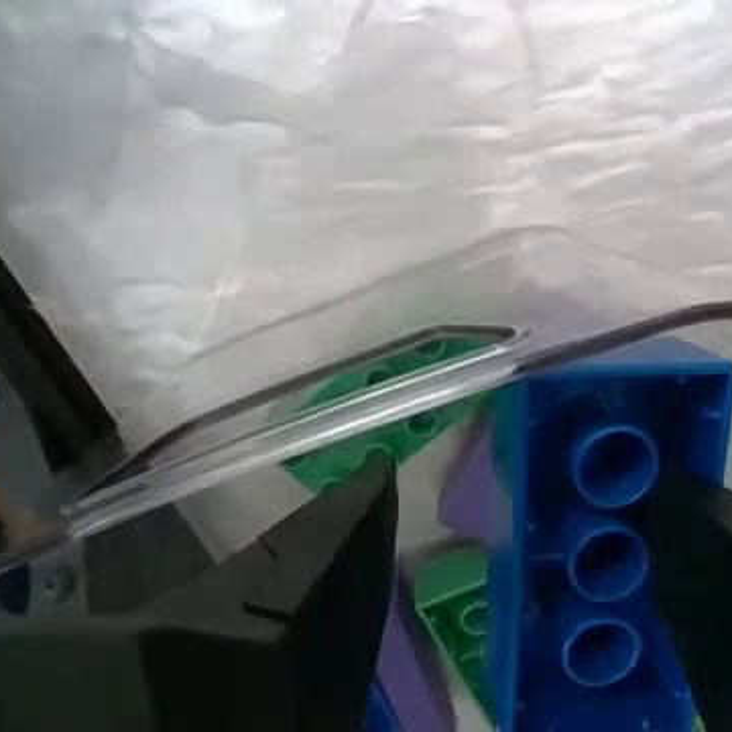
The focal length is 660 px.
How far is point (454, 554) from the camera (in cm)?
21.6
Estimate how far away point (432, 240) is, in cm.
18.6
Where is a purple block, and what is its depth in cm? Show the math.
Position in the image: (464, 495)
Endpoints: (461, 533), (473, 424)
Apparent size = √((473 − 461)² + (533 − 424)²) = 110 px
Physical size ≈ 3.4 cm
Distance = focal length × physical size ÷ apparent size = 660 × 3.4 ÷ 110 = 20.4 cm
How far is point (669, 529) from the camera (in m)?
0.088
